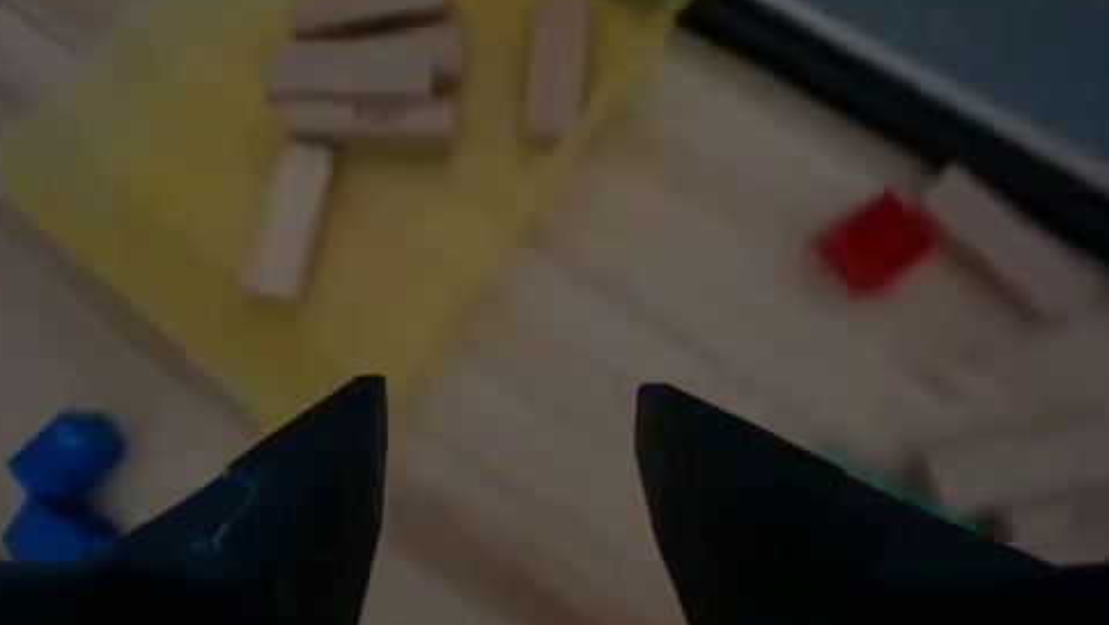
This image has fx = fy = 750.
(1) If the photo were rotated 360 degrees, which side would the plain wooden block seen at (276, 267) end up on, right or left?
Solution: left
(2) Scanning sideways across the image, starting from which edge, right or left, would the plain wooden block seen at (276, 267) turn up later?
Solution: right
